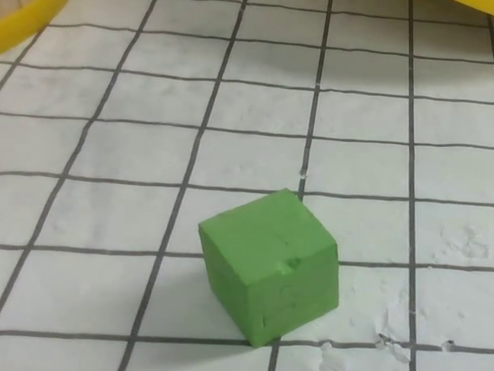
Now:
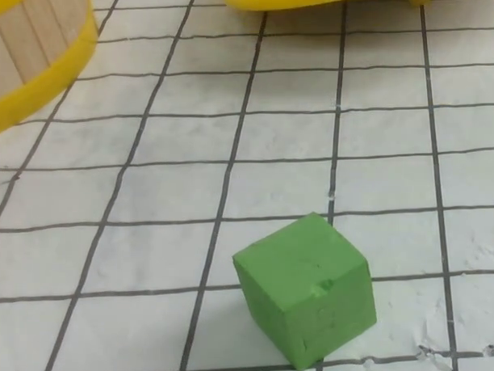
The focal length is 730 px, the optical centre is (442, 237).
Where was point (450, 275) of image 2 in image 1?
[415, 266]
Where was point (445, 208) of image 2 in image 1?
[416, 200]
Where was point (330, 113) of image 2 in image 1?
[309, 91]
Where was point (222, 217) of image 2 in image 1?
[188, 183]
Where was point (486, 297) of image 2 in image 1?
[450, 293]
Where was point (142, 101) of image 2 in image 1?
[115, 55]
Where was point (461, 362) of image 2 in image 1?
[419, 354]
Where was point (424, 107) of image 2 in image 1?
[404, 96]
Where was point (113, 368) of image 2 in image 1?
[61, 326]
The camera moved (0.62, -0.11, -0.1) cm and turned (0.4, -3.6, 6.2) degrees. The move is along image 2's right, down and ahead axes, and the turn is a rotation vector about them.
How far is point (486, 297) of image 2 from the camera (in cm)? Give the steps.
In image 1: (450, 293)
Lens distortion: small
Without the rotation = (450, 293) rotated by (-0.4, 3.6, -6.2) degrees = (502, 295)
Shift in x = 502 - 486 = 16 px
Pixels from centre = 502 - 442 = 60 px
Depth = (focal length * move right - pixels from centre * move ahead) / shift = (730 * 0.62 - 60 * (-0.1)) / 16 = (452.6 - (-6)) / 16 = 458.6 / 16 = 28.7 cm
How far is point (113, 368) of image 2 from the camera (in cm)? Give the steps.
In image 1: (61, 326)
Lens distortion: small
Without the rotation = (61, 326) rotated by (-0.4, 3.6, -6.2) degrees = (129, 366)
Shift in x = 129 - 113 = 16 px
Pixels from centre = 129 - 442 = -313 px
Depth = (focal length * move right - pixels from centre * move ahead) / shift = (730 * 0.62 - (-313) * (-0.1)) / 16 = (452.6 - 31.3) / 16 = 421.3 / 16 = 26.3 cm
